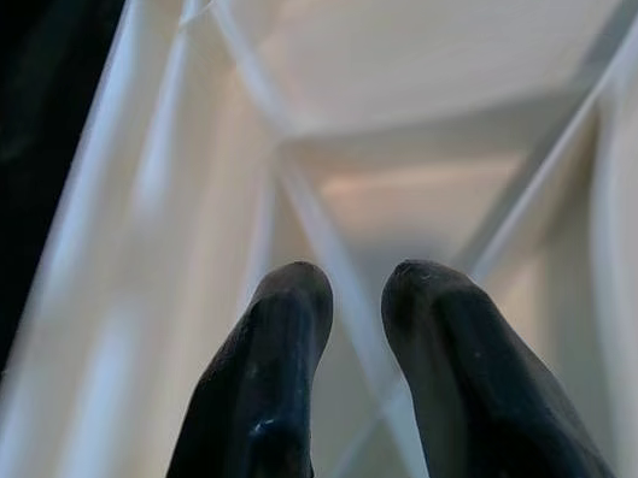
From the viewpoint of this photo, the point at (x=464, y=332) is 6.7 centimetres away.
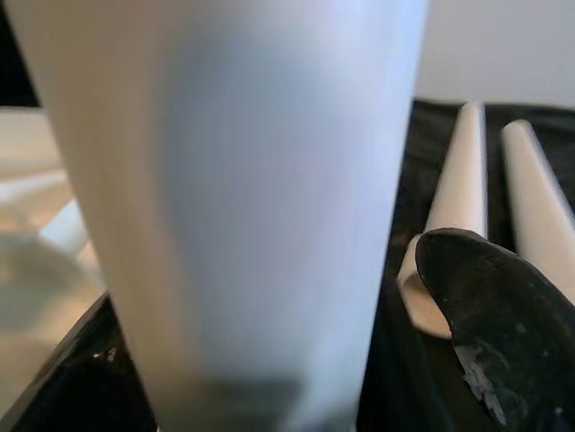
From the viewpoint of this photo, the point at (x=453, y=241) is 8.3 centimetres away.
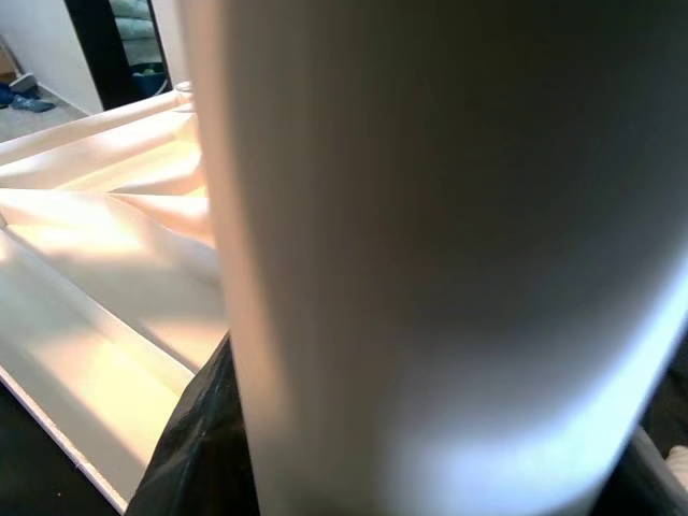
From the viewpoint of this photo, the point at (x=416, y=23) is 4.2 centimetres away.
